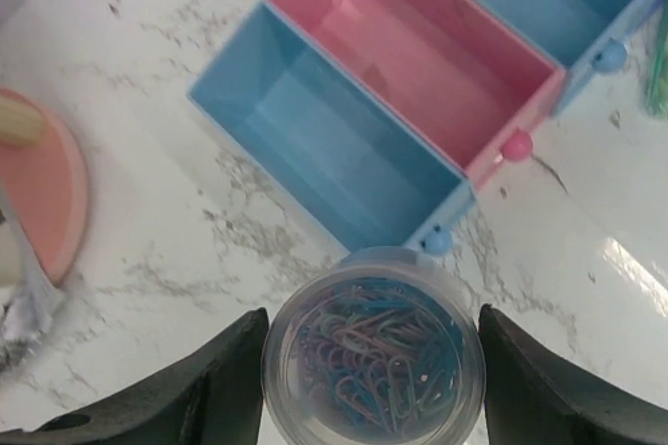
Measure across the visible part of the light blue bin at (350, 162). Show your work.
True size ≈ 17.9 cm
Edge pixels: (222, 50), (445, 247)
Size in the image = √((445 - 222)² + (247 - 50)²) = 298 px
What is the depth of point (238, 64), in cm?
32.9
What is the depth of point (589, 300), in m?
0.333
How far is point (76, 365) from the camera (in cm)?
39.9
